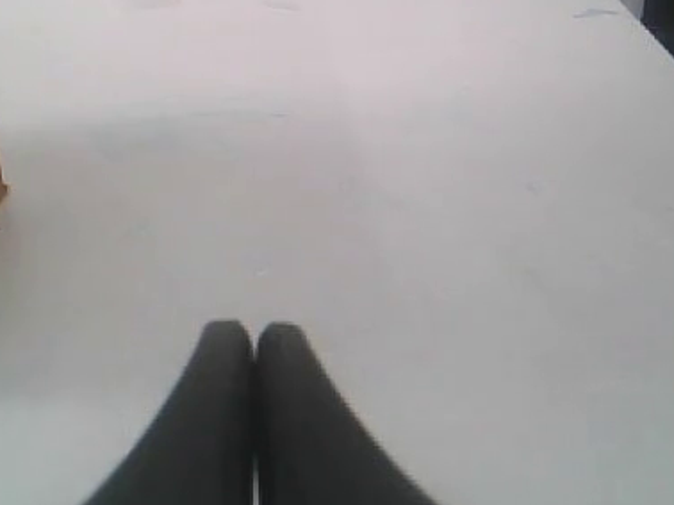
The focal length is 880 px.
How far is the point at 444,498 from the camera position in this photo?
302mm

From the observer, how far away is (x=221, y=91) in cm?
51.4

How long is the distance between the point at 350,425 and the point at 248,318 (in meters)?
0.28

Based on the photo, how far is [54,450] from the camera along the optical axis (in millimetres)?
312

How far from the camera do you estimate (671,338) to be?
36.1 cm

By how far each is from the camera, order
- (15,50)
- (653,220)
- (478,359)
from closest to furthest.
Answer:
(478,359) → (653,220) → (15,50)

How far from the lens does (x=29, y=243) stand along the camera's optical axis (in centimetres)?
40.0

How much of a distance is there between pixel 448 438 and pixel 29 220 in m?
0.22

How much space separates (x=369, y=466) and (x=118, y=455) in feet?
0.81

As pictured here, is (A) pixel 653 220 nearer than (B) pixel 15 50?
Yes

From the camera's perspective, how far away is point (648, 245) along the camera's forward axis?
1.332 feet

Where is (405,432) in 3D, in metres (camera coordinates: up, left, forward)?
(-0.062, -0.023, 0.322)

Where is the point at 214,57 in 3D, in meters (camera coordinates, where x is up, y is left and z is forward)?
(0.124, 0.078, 0.549)

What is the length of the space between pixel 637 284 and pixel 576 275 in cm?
2.4

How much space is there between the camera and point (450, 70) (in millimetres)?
535

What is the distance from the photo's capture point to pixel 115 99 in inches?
20.00

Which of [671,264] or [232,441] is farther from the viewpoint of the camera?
[671,264]

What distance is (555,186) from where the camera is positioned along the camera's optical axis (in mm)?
441

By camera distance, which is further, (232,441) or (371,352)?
(371,352)

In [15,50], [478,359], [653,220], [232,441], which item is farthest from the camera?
[15,50]

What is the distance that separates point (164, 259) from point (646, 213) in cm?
22.2

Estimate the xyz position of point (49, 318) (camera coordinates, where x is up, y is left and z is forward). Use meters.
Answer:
(-0.028, 0.120, 0.362)

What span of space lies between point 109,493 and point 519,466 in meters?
0.25
